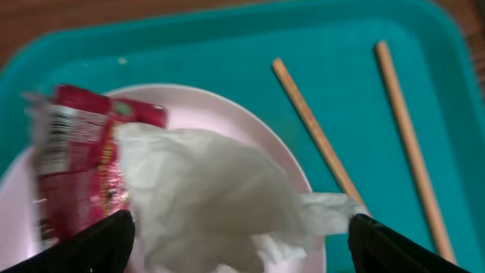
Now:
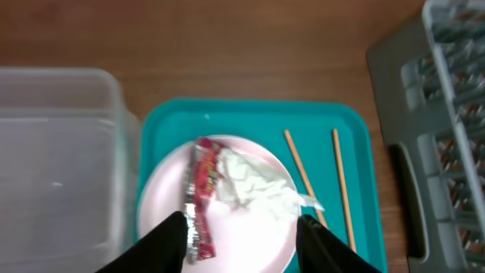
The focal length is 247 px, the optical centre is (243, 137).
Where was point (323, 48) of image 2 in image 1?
out of view
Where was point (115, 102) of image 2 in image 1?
out of view
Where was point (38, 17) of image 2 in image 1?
out of view
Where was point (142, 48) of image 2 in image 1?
out of view
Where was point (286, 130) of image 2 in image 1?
[277, 59]
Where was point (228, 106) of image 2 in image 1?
[155, 35]
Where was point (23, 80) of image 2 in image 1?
out of view
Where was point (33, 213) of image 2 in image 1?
out of view
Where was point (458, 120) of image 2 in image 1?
out of view
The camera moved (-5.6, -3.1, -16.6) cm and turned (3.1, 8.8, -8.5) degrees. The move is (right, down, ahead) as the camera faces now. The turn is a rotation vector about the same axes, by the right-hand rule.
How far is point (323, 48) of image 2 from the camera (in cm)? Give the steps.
In image 1: out of view, so can't triangulate
Depth ~ 39.1 cm
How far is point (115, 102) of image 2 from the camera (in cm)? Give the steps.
In image 1: out of view, so can't triangulate
Depth ~ 21.7 cm
